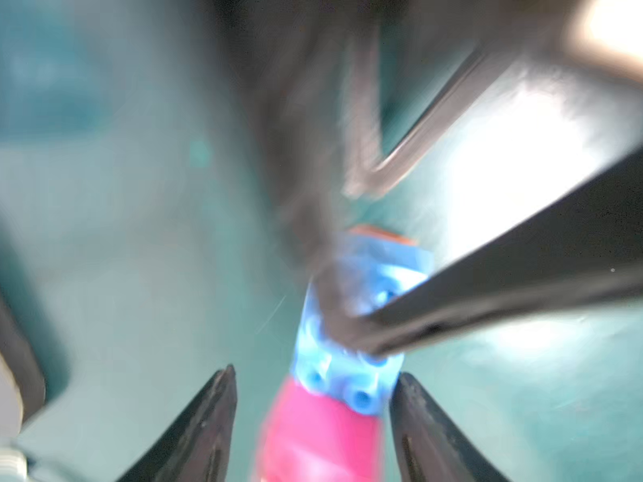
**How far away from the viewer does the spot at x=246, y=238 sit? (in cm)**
15.8

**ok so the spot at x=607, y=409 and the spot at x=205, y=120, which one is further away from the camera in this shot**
spot at x=607, y=409

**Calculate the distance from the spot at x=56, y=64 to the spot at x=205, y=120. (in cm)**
8.9

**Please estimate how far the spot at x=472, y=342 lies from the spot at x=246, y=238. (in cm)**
14.3

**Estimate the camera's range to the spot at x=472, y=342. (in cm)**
15.9

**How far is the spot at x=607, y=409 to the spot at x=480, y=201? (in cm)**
14.3

